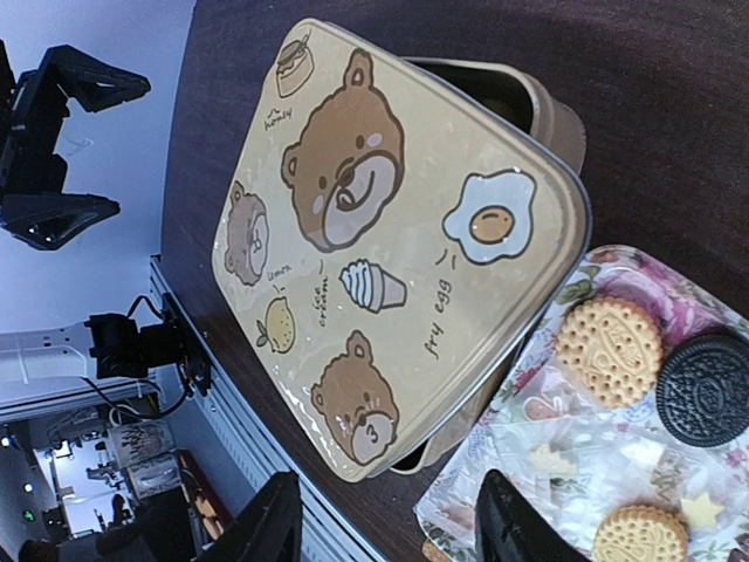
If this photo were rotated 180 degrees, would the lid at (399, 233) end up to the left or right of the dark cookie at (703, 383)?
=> right
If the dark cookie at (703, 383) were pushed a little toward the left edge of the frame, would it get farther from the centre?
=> no
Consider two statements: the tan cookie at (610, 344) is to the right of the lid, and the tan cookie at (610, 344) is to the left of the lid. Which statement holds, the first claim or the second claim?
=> the first claim
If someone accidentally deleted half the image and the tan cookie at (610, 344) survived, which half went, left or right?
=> left
